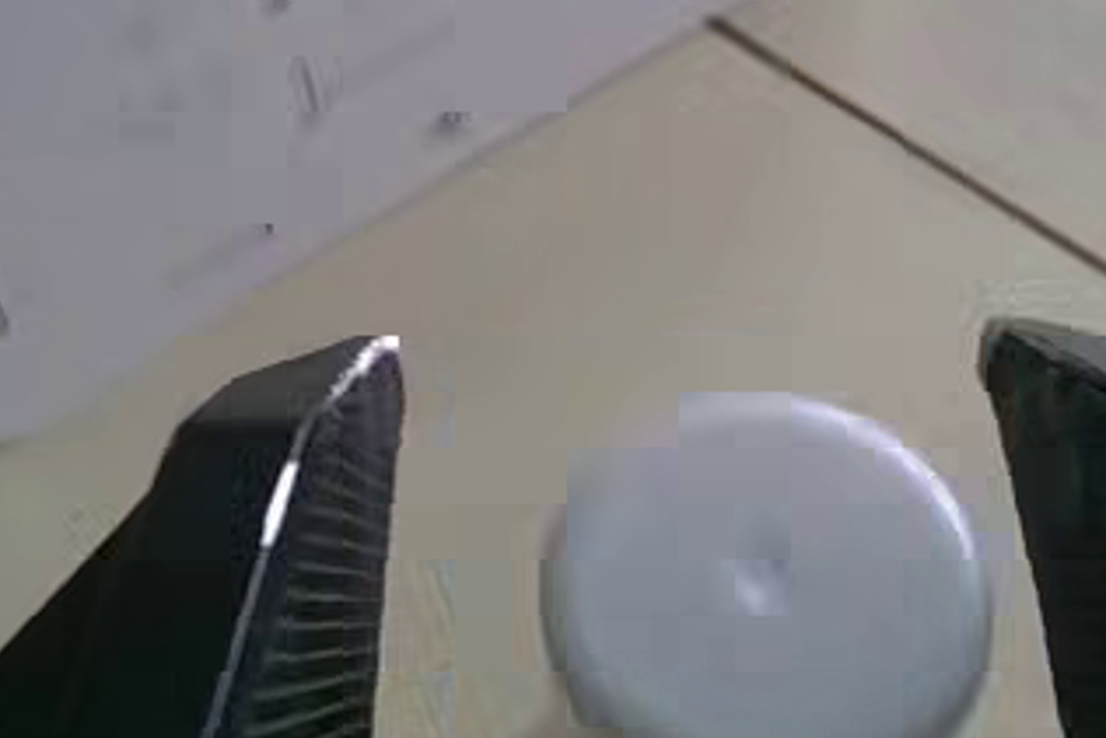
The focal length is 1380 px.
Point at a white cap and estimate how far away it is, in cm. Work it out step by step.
Location: (764, 578)
Endpoints: (544, 592), (988, 592)
Span in pixels = 988 - 544 = 444 px
Physical span ≈ 2.8 cm
Depth = focal length × physical span / span in pixels = 1380 × 2.8 / 444 = 8.7 cm
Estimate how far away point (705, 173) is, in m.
0.244
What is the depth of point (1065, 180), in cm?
23.7
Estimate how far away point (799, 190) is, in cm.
24.0
